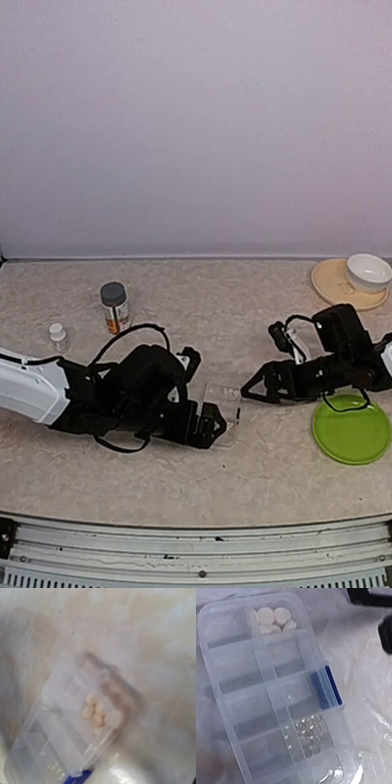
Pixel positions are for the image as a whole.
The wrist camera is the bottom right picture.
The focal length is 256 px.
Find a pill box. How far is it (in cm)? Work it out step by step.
Position in the image: (271, 706)
Opposite edges: (224, 724), (335, 682)
Size in pixels = √((335 − 224)² + (724 − 682)²) = 119 px
Real size ≈ 7.0 cm
Depth = focal length × real size ÷ size in pixels = 256 × 7.0 ÷ 119 = 15.1 cm
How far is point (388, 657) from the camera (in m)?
0.20
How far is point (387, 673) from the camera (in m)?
0.20
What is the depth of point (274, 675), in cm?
15.9
